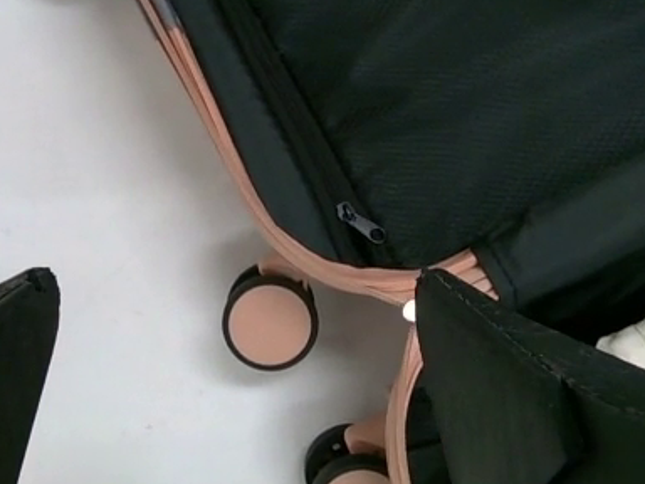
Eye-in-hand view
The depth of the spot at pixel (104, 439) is 41 cm.
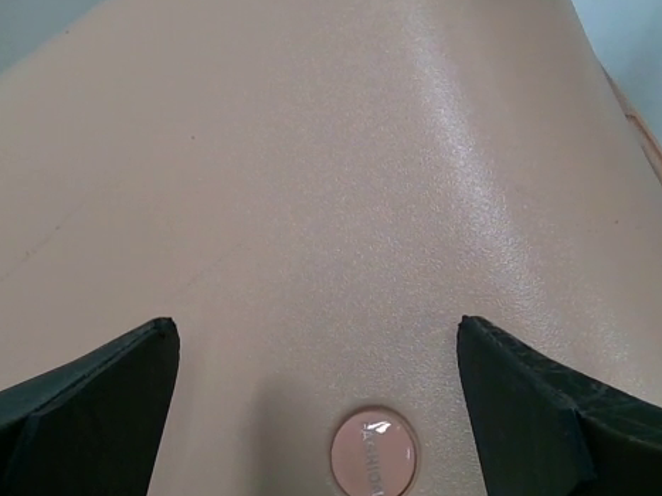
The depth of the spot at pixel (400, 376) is 16 cm.
